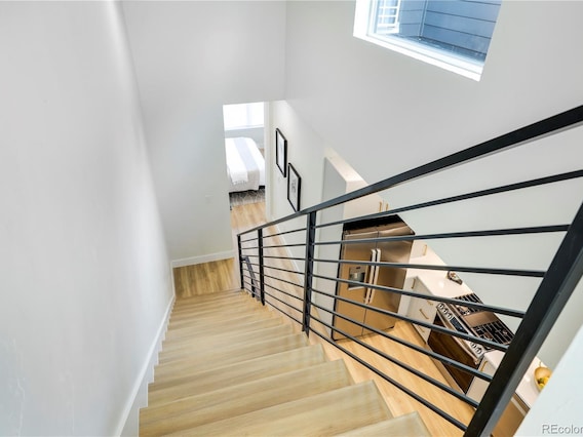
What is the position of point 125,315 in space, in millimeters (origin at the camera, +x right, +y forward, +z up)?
(-1010, 2169, -590)

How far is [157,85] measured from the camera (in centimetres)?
402

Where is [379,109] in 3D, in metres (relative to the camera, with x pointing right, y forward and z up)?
(0.54, 2.27, 0.68)

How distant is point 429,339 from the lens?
3917 millimetres

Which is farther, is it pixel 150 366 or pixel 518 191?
pixel 150 366

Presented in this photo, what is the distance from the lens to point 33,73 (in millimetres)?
1234

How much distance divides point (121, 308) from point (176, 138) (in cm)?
288

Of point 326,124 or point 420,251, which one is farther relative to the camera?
point 420,251

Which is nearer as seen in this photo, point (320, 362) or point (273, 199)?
point (320, 362)

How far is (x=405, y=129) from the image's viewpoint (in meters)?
2.04

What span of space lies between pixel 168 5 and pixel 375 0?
7.60ft

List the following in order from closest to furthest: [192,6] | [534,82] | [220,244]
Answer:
[534,82] → [192,6] → [220,244]

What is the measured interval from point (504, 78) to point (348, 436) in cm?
143

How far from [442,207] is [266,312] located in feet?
7.38

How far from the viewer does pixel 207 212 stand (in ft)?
17.3

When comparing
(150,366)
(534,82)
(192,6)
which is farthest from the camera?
(192,6)

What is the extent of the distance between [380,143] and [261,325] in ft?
5.71

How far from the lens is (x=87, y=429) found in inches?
54.2

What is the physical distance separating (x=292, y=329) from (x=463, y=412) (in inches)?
81.6

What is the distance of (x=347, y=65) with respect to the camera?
8.62 feet

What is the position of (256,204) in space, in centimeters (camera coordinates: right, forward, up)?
(-68, 688, 27)

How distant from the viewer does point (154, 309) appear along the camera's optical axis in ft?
10.6

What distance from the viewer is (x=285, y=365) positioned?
2022mm
